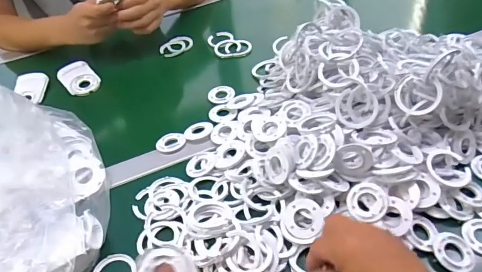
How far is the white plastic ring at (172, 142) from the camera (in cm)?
58.3
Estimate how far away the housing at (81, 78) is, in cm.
72.3
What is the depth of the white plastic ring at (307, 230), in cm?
44.6
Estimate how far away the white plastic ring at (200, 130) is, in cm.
59.0
